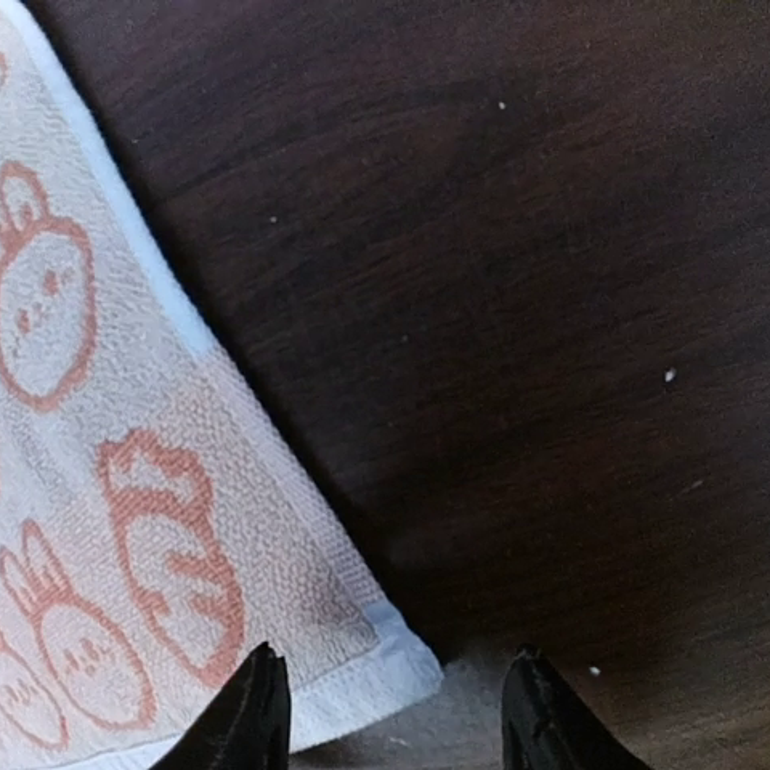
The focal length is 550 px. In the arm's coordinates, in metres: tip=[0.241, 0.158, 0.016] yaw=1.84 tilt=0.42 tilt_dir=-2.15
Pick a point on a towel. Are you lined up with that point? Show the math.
Towel: pixel (93, 520)
Spot straight below the gripper: (407, 645)
Offset right in the picture ≈ -0.079 m
Offset up in the picture ≈ 0.019 m
Picture right, in the arm's axes = (cos(yaw), sin(yaw)) = (cos(1.84), sin(1.84)) = (-0.266, 0.964)
Picture up, in the arm's axes = (-sin(yaw), cos(yaw)) = (-0.964, -0.266)
Move = offset right * picture right + offset up * picture up = -0.079 * (-0.266, 0.964) + 0.019 * (-0.964, -0.266) = (0.003, -0.081) m
Target = tip + move = (0.241, 0.158) + (0.003, -0.081) = (0.244, 0.077) m
Length of the move = sqrt(0.003^2 + (-0.081)^2) = 0.081 m
Lined up (within 0.02 m)? 0.081 >= 0.02, so no
